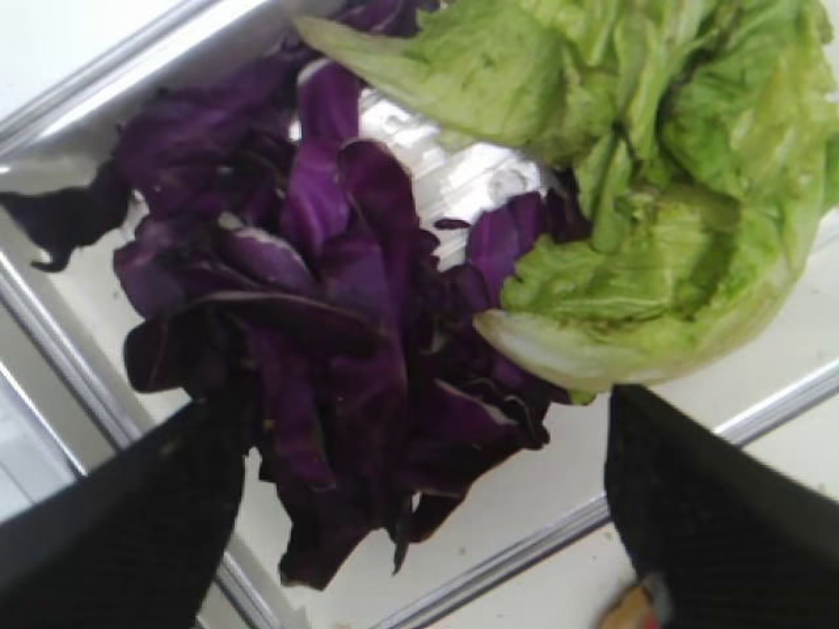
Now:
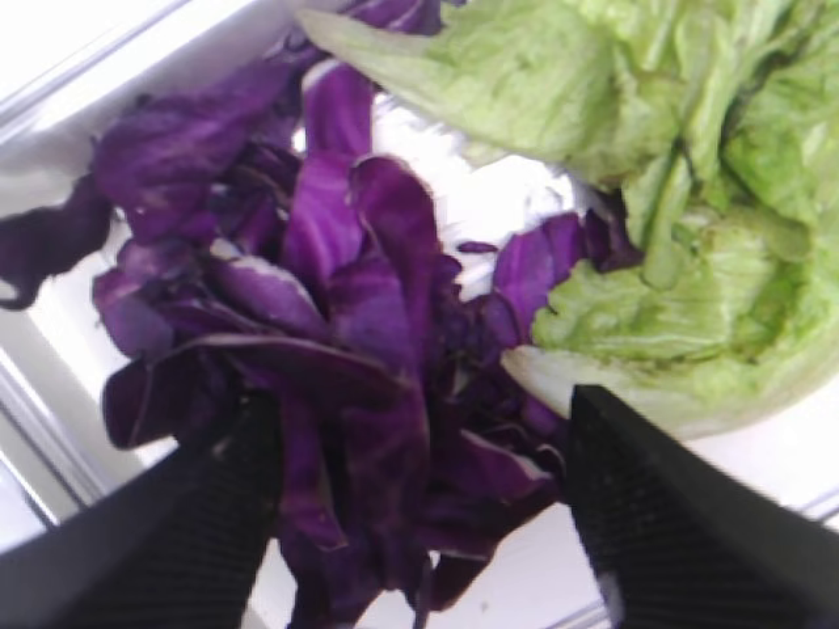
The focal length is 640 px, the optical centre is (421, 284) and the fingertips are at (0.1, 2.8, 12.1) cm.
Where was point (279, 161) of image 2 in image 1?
[277, 147]
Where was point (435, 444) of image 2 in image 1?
[412, 391]
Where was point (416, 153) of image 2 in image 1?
[397, 140]
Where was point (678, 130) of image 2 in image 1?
[616, 115]
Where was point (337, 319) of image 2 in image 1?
[327, 280]
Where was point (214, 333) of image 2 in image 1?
[221, 290]
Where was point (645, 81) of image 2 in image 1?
[587, 74]
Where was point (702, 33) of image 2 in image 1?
[635, 33]
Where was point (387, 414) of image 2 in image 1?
[369, 362]
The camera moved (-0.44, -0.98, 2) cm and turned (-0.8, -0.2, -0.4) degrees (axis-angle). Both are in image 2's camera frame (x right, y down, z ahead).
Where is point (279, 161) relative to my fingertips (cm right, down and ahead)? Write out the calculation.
In image 1: (277, 147)
Lens distortion: small
Corrected for the turn = (277, 147) rotated by (0.8, 0.2, 0.4) degrees = (280, 137)
Shift in y = 137 - 161 = -24 px
Pixels from centre = 137 - 284 = -147 px
Depth = (focal length × move down - pixels from centre × move ahead) / shift = (640 × (-0.98) - (-147) × 2) / (-24) = (-627.2 - (-294)) / (-24) = -333.2 / (-24) = 13.9 cm
Right of the camera = (x - centre x) × depth / focal length = (279 - 421) × 13.9 / 640 = -3.1 cm
Down from the camera = (y - centre y) × depth / focal length = (161 - 284) × 13.9 / 640 = -2.7 cm
Offset = (right, down, depth) - fingertips = (-3.1, -2.7, 13.9) - (0.1, 2.8, 12.1) = (-3.2, -5.5, 1.8) cm
Between the fingers? no
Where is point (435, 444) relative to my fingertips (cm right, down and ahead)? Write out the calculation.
In image 1: (412, 391)
Lens distortion: small
Corrected for the turn = (412, 391) rotated by (0.8, 0.2, 0.4) degrees = (414, 382)
Shift in y = 382 - 444 = -62 px
Pixels from centre = 382 - 284 = 98 px
Depth = (focal length × move down - pixels from centre × move ahead) / shift = (640 × (-0.98) - 98 × 2) / (-62) = (-627.2 - 196) / (-62) = -823.2 / (-62) = 13.3 cm
Right of the camera = (x - centre x) × depth / focal length = (435 - 421) × 13.3 / 640 = 0.3 cm
Down from the camera = (y - centre y) × depth / focal length = (444 - 284) × 13.3 / 640 = 3.3 cm
Offset = (right, down, depth) - fingertips = (0.3, 3.3, 13.3) - (0.1, 2.8, 12.1) = (0.2, 0.5, 1.2) cm
Between the fingers? maybe
